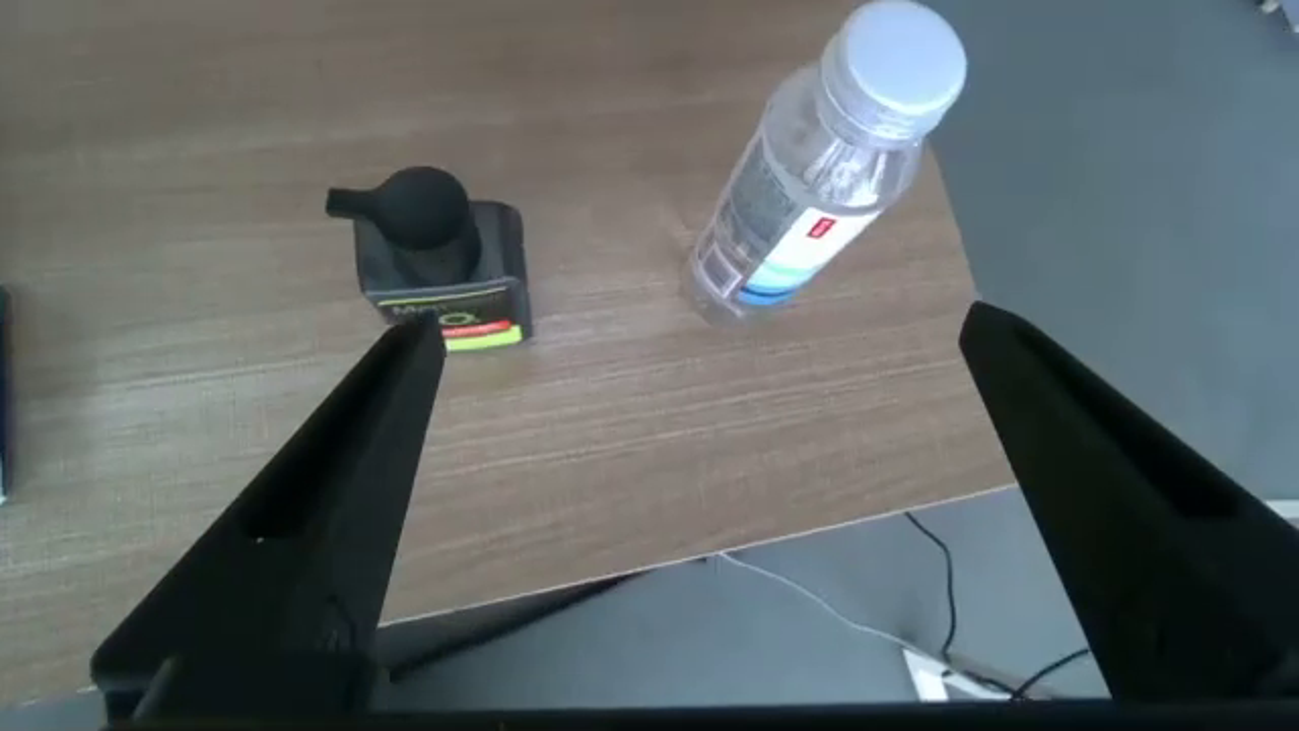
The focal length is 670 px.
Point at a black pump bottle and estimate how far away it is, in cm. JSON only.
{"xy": [441, 258], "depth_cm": 22.8}
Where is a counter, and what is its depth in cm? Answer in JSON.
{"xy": [203, 468], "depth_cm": 32.2}
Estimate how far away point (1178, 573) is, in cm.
7.3
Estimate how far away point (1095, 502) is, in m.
0.087
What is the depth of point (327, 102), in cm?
36.7
